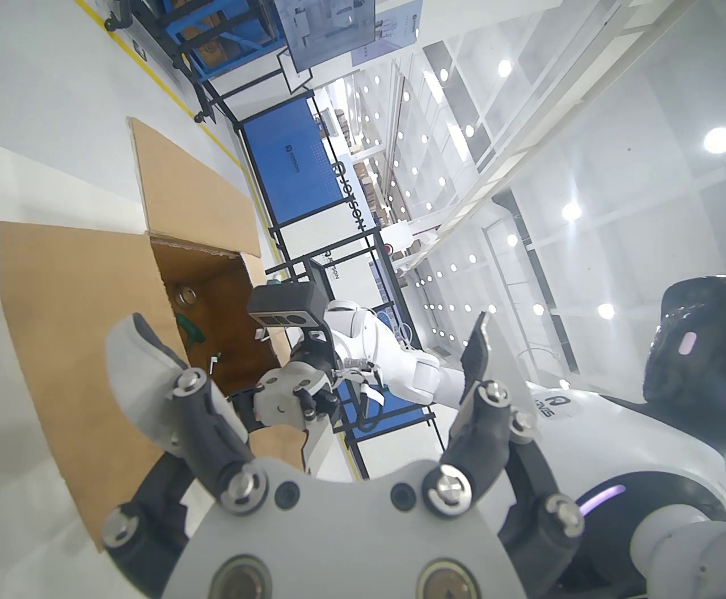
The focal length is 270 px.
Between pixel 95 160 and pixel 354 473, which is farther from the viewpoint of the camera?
pixel 354 473

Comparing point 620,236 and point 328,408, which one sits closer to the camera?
point 328,408

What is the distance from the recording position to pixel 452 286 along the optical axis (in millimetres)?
6471

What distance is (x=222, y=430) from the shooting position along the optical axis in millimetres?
70

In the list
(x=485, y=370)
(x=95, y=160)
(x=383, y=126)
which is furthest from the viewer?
(x=383, y=126)

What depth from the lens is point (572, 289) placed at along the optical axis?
13.568ft

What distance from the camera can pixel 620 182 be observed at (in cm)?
319.9

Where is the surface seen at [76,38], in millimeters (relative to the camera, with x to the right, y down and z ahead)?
(-1450, -1423, 1220)

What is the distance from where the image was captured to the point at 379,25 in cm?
272.1

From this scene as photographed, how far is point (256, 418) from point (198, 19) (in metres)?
3.465

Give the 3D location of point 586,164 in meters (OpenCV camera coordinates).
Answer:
(3.264, -1.901, 3.487)

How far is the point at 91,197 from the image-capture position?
1.256 ft

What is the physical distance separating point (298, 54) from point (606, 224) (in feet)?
13.843

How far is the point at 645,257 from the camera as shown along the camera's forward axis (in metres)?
3.135

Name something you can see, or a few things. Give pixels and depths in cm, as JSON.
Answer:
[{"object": "box", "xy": [215, 317], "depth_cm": 56.6}]

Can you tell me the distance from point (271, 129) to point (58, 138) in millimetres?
2763

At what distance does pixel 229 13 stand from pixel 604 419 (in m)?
3.679

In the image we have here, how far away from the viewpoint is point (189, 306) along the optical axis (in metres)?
0.530
